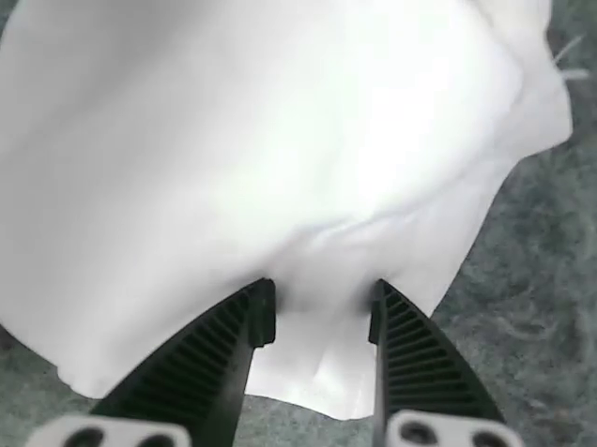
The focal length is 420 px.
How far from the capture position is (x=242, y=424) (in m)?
0.155

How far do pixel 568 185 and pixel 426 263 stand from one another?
0.156 feet

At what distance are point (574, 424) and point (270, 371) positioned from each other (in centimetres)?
11.7

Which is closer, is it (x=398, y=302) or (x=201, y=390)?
(x=201, y=390)

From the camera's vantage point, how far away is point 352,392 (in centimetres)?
14.9

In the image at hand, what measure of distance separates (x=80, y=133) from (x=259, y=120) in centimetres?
4.7

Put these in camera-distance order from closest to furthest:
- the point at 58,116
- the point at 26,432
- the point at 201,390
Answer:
the point at 201,390, the point at 58,116, the point at 26,432

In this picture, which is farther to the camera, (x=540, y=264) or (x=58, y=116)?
(x=540, y=264)

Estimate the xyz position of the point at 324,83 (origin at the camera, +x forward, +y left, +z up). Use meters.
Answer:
(0.107, -0.007, 0.035)

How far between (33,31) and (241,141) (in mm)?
59

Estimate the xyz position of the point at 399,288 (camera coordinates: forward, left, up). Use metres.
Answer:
(0.127, -0.031, -0.020)

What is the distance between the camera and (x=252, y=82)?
10.7 centimetres

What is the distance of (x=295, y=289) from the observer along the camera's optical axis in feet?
0.419

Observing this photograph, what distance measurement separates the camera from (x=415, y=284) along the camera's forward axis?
0.418ft

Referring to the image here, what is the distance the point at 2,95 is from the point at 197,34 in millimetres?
53

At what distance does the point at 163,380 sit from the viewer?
0.089 meters

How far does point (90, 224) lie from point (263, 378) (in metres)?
0.075

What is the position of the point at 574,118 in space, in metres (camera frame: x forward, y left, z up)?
(0.117, -0.077, 0.029)

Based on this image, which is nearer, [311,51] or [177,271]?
[311,51]

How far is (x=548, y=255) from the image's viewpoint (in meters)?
0.131

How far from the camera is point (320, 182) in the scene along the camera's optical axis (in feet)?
0.377

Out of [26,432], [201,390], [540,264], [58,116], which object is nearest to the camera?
[201,390]

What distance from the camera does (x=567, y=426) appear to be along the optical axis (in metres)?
0.157
